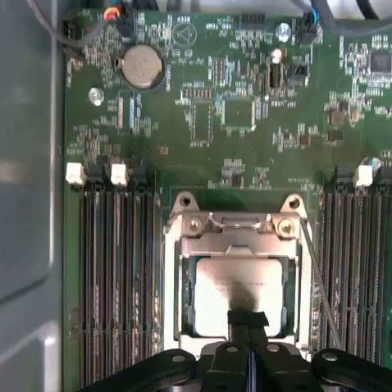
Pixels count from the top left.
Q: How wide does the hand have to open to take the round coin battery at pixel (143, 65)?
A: 22 mm
